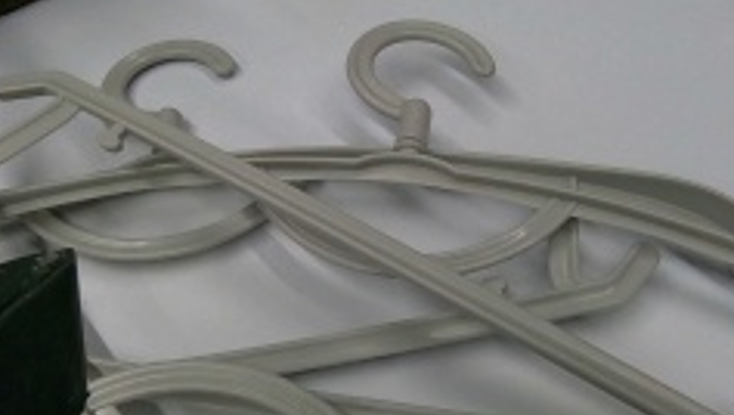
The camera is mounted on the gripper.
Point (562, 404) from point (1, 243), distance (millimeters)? 221
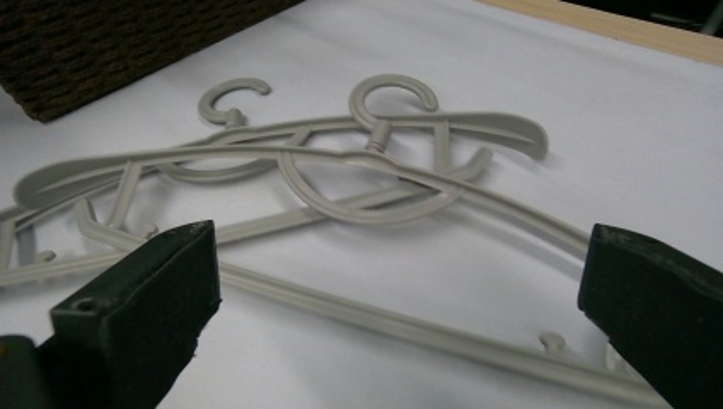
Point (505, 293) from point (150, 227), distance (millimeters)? 224
